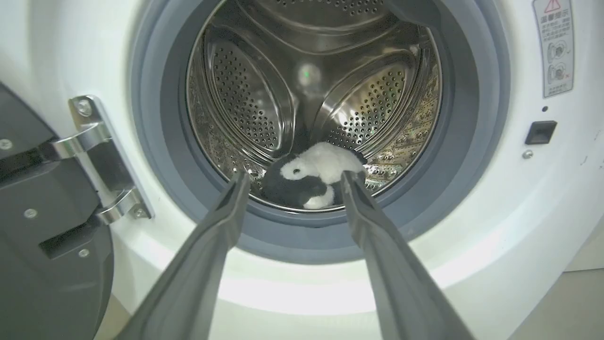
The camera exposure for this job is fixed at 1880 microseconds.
**Depth-wise, how much farther is the fluffy black-and-white panda-like plush toy at 321,162 than the surface at 425,209? A rough figure will do.**
Approx. 8 inches.

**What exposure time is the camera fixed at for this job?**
1880 microseconds.

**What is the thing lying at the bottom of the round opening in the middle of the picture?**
It is a soft black-and-white item that looks like a plush toy.

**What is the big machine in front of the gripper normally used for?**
Washing clothes.

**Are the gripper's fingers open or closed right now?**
They are open.

